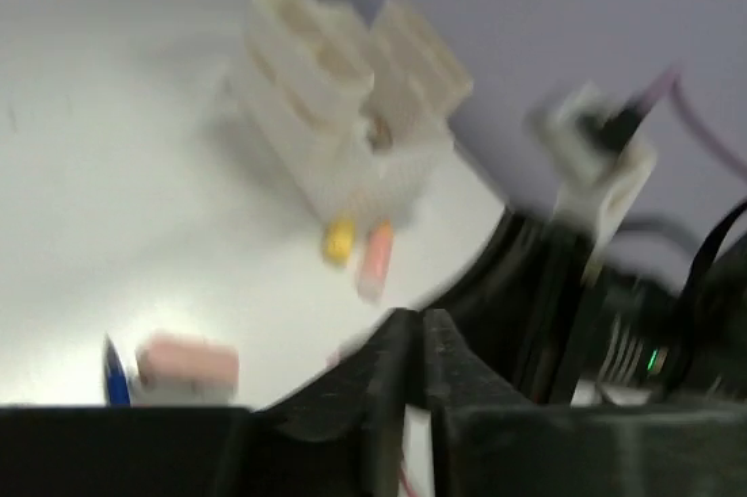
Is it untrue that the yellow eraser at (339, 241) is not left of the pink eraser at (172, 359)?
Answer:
no
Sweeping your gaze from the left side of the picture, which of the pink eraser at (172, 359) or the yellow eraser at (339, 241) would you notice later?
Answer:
the yellow eraser
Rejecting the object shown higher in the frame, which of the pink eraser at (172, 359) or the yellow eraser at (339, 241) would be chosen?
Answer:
the pink eraser
